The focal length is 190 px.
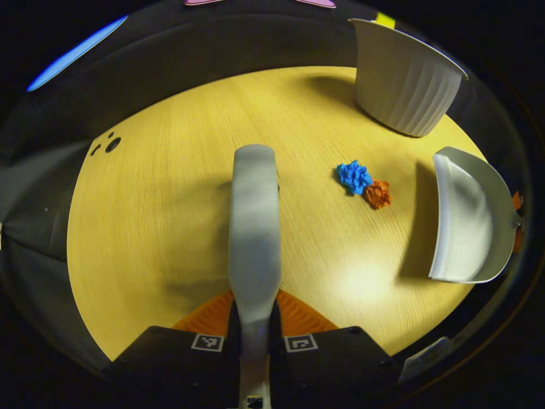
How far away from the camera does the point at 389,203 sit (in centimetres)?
18.0

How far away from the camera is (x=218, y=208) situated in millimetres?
198

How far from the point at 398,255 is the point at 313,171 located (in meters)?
0.155

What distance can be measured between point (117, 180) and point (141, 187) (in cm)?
7.2

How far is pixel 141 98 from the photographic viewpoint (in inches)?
10.73

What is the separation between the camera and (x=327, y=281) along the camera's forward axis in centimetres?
16.1

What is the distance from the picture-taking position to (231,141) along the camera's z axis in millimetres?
239

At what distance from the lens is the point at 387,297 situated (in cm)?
14.7

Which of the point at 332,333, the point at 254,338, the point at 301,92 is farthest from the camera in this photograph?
the point at 301,92

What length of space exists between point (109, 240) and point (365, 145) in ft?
1.343

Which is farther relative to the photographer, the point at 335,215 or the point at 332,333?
the point at 335,215

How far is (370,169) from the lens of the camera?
8.33 inches

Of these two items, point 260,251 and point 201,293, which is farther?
point 201,293

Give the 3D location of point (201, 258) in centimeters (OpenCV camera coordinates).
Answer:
(-7.5, 6.6, 17.5)

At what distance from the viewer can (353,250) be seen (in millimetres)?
173

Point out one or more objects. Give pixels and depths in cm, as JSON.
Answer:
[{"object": "round yellow wooden desktop", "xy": [162, 226], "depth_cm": 19.1}]

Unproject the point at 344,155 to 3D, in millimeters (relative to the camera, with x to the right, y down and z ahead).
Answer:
(98, -74, 221)

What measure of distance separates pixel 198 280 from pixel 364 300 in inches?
7.10
